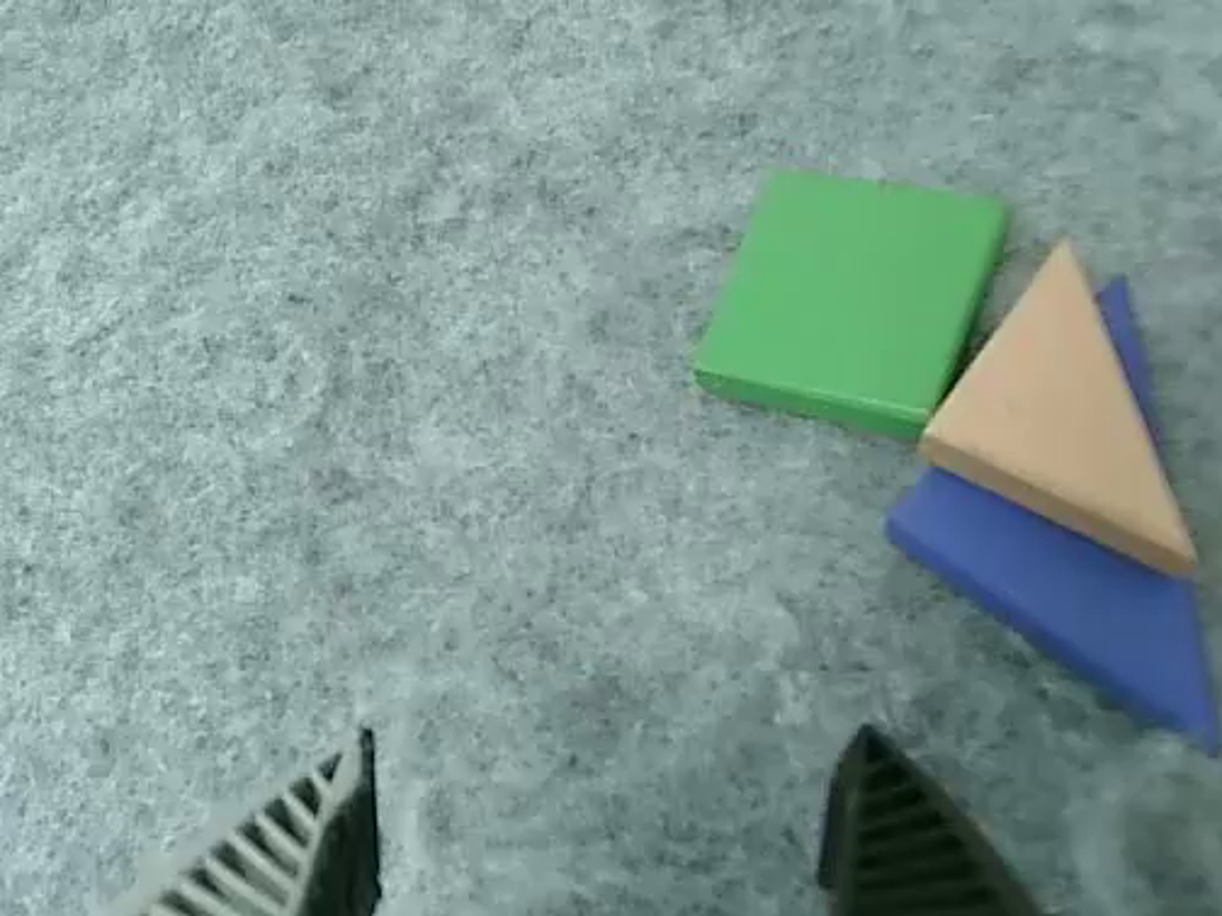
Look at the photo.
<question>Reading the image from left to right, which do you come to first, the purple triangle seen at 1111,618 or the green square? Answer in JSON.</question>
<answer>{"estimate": "the green square"}</answer>
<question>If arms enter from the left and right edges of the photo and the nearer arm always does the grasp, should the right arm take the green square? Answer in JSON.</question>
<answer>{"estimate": "yes"}</answer>
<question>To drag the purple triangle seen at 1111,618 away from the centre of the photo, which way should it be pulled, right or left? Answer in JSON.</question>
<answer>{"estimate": "right"}</answer>
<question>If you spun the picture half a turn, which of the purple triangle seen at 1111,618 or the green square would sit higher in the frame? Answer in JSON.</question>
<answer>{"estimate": "the purple triangle"}</answer>
